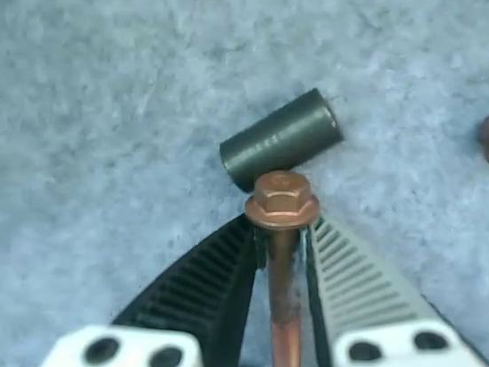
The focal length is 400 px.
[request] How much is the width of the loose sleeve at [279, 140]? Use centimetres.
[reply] 1.7 centimetres
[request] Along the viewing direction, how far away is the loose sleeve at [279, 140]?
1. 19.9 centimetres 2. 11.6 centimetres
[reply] 2. 11.6 centimetres
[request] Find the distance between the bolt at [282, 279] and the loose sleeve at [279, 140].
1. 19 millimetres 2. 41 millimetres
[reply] 2. 41 millimetres
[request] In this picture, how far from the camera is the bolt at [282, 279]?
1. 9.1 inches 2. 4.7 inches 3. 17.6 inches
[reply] 2. 4.7 inches
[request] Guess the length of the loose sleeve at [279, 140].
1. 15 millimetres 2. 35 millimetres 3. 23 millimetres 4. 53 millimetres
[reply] 2. 35 millimetres
